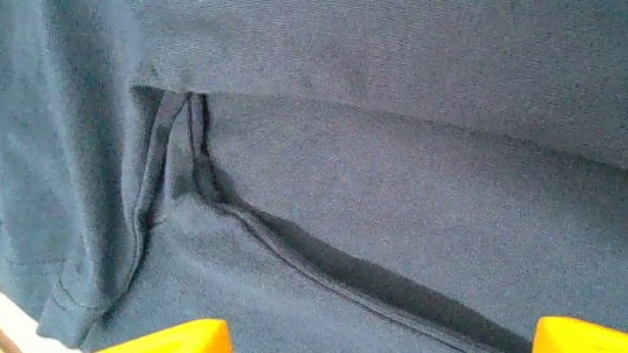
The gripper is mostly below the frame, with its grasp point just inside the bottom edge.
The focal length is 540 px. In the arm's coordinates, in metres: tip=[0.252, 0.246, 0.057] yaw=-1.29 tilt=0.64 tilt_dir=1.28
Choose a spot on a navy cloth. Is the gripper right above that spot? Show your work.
Navy cloth: pixel (376, 90)
Spot straight below the gripper: (480, 265)
Gap right in the picture ~ -0.026 m
Gap up in the picture ~ 0.042 m
Picture right, in the arm's axes = (cos(yaw), sin(yaw)) = (cos(-1.29), sin(-1.29)) = (0.277, -0.961)
Picture up, in the arm's axes = (-sin(yaw), cos(yaw)) = (0.961, 0.277)
Move = gap right * picture right + gap up * picture up = -0.026 * (0.277, -0.961) + 0.042 * (0.961, 0.277) = (0.033, 0.037) m
New position = tip + move = (0.252, 0.246) + (0.033, 0.037) = (0.285, 0.283) m
Distance to move = sqrt(0.033**2 + 0.037**2) = 0.050 m
Lined up (within 0.02 m)? 0.050 >= 0.02, so no
